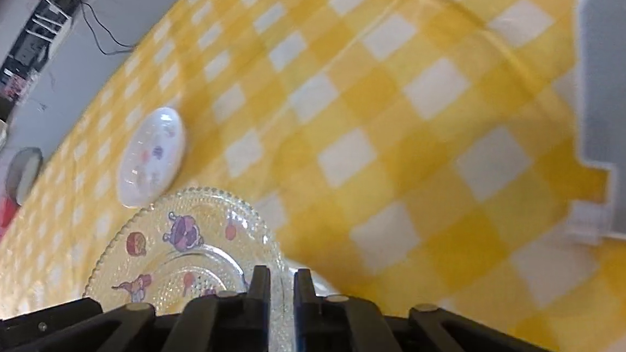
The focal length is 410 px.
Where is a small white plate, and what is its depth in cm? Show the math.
Position in the image: (151, 161)
Endpoints: (128, 207), (175, 111)
Apparent size = sqrt((175 - 128)^2 + (207 - 111)^2) = 107 px
Actual size ≈ 9.4 cm
Distance = focal length * actual size / apparent size = 410 * 9.4 / 107 = 36.0 cm
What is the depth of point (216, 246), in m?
0.170
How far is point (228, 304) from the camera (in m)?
0.098
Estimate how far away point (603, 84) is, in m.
0.108
